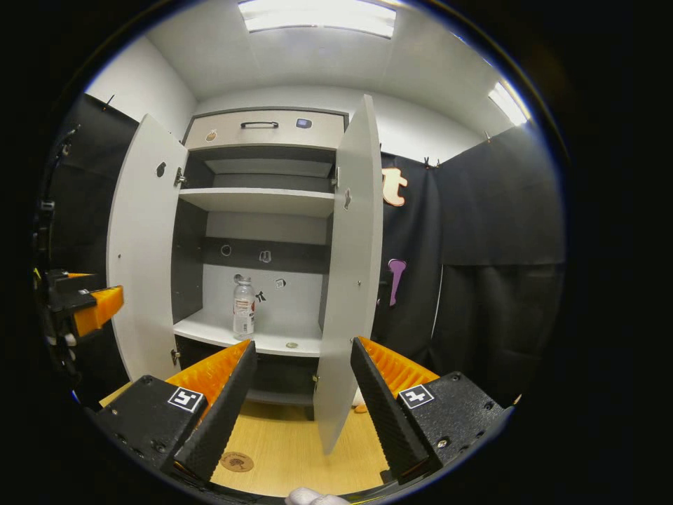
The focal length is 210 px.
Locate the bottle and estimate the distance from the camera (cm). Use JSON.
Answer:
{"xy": [244, 306], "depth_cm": 47.5}

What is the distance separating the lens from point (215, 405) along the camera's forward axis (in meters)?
0.06

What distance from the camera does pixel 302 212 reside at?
0.65 meters

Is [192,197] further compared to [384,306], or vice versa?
[384,306]

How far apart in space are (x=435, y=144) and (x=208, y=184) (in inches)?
58.63

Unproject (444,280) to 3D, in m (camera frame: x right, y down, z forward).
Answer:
(0.670, 0.169, 1.145)

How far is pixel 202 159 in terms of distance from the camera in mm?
516

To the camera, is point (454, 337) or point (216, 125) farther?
point (454, 337)

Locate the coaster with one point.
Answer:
(237, 461)

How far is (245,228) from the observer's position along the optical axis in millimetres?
666

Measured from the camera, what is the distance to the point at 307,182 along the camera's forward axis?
72.9 centimetres

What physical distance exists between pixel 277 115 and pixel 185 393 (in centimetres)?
69.0

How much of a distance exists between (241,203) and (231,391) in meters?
0.56

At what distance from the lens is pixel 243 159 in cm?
56.0

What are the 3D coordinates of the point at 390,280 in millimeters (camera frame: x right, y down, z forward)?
(284, 157, 1078)

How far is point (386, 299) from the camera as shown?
1073 mm

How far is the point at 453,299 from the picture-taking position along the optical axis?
1062mm

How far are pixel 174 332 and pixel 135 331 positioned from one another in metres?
0.17

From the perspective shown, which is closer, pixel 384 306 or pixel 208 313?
pixel 208 313
